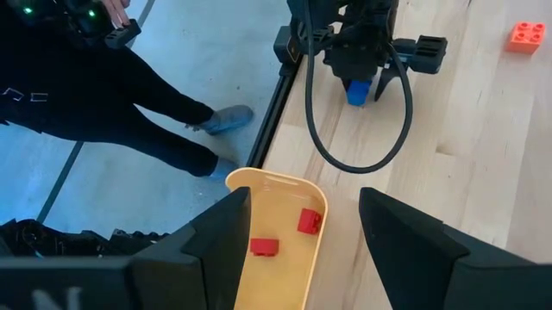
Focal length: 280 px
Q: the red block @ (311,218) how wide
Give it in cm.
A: 2.9
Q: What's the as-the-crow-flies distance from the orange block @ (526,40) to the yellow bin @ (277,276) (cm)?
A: 46.3
